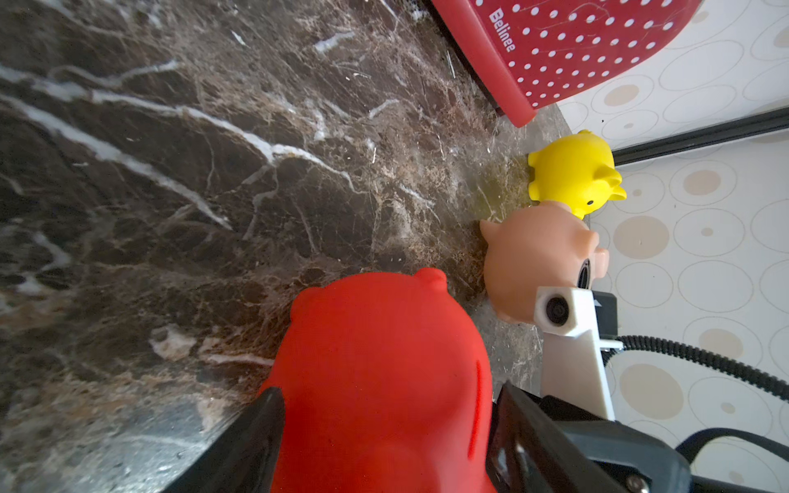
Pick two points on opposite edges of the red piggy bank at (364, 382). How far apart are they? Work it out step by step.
Physical span ≈ 9.2 cm
Opposite edges: (263, 385), (491, 379)
Span in the image = √((491 - 263)² + (385 - 379)²) = 228 px
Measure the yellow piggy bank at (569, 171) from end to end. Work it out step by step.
Physical span ≈ 11.0 cm
Opposite edges: (557, 140), (586, 214)
Span in the image = √((586 - 557)² + (214 - 140)²) = 79 px
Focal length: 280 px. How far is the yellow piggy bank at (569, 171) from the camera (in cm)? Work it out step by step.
Depth = focal length · physical span / span in the image = 280 · 11.0 / 79 = 39.0 cm
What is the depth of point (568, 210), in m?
0.279
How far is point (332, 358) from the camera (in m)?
0.107
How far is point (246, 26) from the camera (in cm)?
15.5
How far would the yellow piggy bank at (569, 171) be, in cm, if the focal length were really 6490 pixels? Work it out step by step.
Depth = focal length · physical span / span in the image = 6490 · 11.0 / 79 = 903.7 cm
